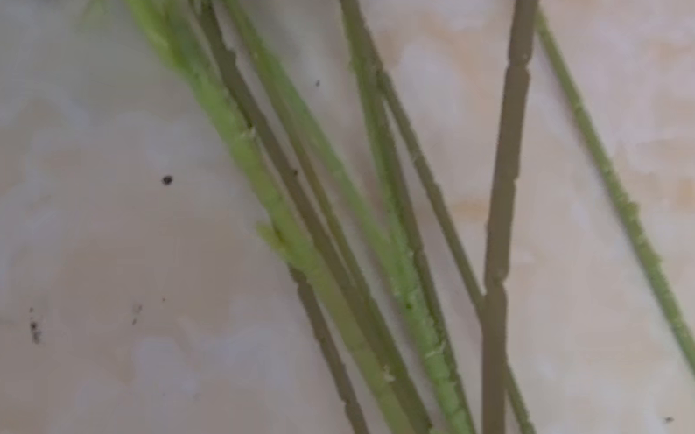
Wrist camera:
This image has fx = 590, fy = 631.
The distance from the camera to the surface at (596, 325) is 18 cm.
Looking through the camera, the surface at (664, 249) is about 19 cm away.
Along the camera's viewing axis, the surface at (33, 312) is 19 cm out.
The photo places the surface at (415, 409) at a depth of 17 cm.
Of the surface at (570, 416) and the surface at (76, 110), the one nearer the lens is the surface at (570, 416).
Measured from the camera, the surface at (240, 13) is 19 cm away.
